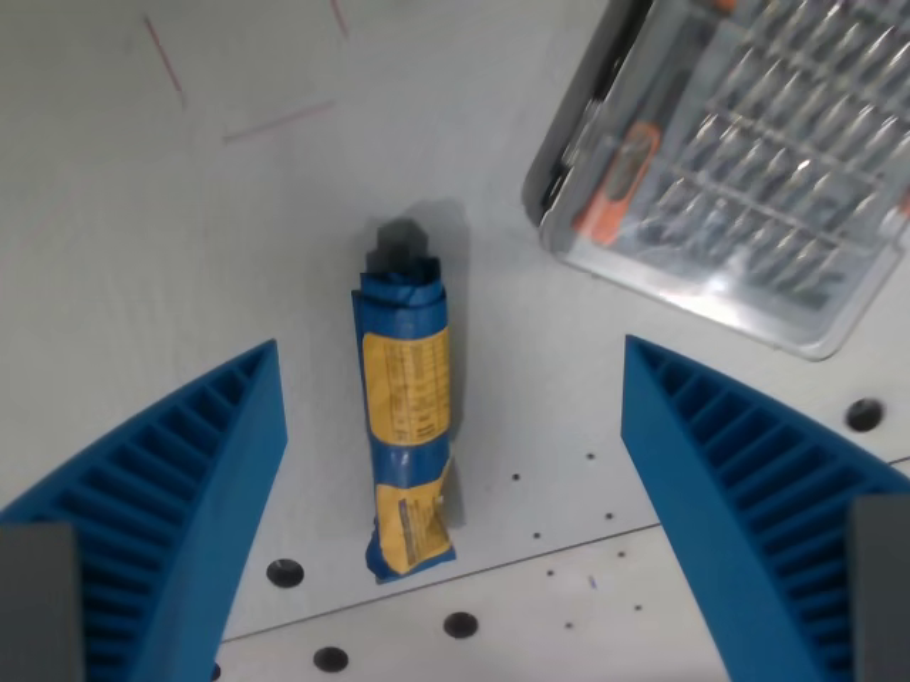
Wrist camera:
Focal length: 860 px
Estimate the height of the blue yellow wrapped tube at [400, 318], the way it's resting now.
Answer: 3.4 centimeters
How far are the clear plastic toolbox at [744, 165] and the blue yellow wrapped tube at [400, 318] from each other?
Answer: 13.9 centimeters
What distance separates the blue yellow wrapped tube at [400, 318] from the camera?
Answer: 32.4 centimeters
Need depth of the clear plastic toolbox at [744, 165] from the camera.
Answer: 31.9 centimeters
